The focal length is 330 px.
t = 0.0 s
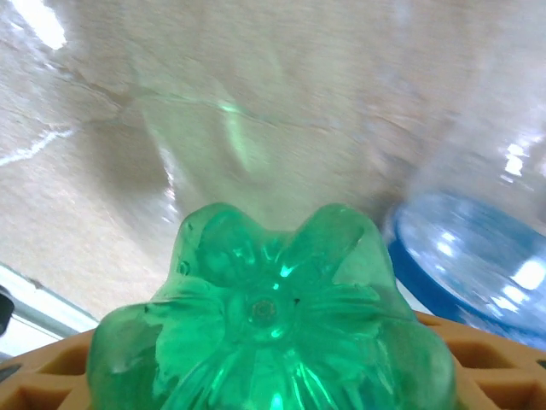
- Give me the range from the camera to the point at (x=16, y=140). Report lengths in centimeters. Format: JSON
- {"value_cm": 8}
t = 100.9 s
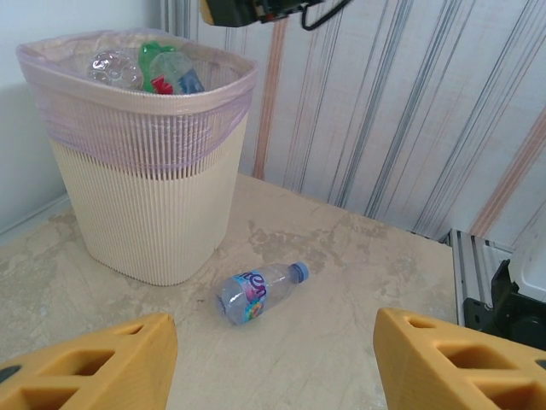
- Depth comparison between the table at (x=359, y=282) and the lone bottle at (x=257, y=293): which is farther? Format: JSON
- {"value": "table"}
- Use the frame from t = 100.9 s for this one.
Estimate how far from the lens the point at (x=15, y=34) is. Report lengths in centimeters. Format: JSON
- {"value_cm": 53}
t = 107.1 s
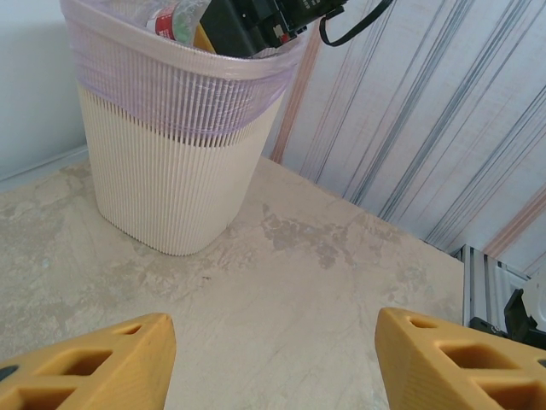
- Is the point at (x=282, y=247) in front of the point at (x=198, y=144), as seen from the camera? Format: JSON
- {"value": false}
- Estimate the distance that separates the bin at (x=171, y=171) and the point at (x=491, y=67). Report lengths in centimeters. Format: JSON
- {"value_cm": 57}
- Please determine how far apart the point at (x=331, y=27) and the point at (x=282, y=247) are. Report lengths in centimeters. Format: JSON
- {"value_cm": 44}
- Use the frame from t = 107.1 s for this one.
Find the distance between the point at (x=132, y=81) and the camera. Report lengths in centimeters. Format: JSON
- {"value_cm": 32}
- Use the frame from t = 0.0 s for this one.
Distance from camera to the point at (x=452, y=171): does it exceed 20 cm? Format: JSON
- {"value": false}
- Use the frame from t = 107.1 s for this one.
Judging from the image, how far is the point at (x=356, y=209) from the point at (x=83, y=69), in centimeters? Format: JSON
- {"value_cm": 55}
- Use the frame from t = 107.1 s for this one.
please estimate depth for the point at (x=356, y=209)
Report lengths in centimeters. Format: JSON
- {"value_cm": 71}
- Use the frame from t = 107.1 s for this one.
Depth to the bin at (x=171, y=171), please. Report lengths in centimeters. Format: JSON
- {"value_cm": 38}
